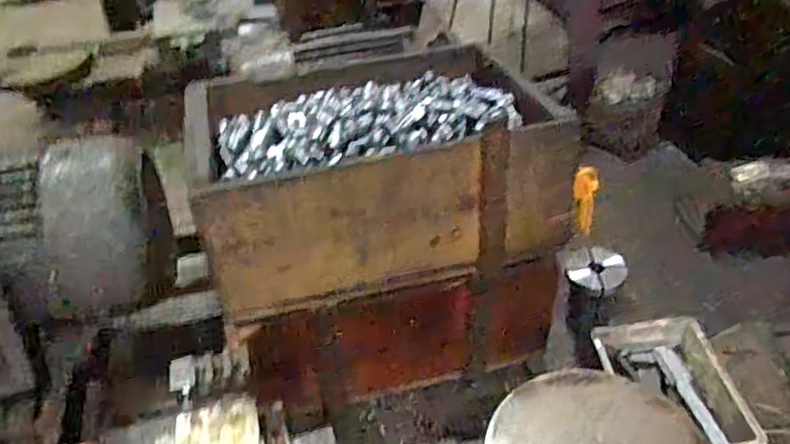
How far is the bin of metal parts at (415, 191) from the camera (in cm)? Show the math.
Endpoints: (190, 207), (579, 151)
True size ≈ 40.2 cm
Apparent size = sqrt((579 - 190)^2 + (207 - 151)^2) = 393 px
Focal length ≈ 640 px
Depth = focal length * true size / apparent size = 640 * 40.2 / 393 = 65.5 cm
